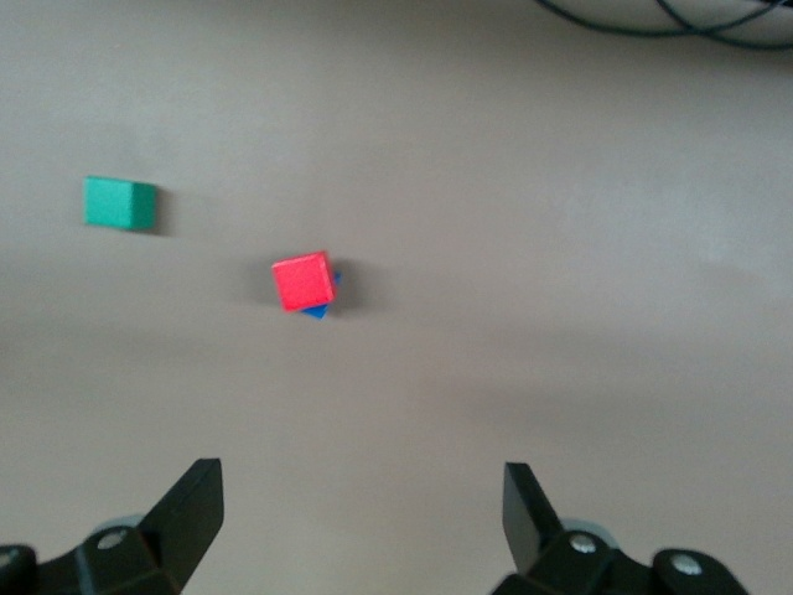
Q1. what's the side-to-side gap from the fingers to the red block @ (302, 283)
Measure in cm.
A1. Should be 8.2 centimeters to the left.

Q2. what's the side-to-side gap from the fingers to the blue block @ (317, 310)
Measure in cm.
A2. Should be 7.4 centimeters to the left.

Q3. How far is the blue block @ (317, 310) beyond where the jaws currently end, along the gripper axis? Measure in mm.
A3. That'd be 359 millimeters.

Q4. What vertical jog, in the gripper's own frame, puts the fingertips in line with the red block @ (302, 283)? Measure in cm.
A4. Move 3.9 centimeters up.

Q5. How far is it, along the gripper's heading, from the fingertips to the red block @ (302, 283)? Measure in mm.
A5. Around 322 millimeters forward.

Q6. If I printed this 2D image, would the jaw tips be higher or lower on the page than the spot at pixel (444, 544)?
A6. The jaw tips are higher in the 2D image.

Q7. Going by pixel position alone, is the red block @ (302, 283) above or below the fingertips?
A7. The red block @ (302, 283) appears above the fingertips in the image.

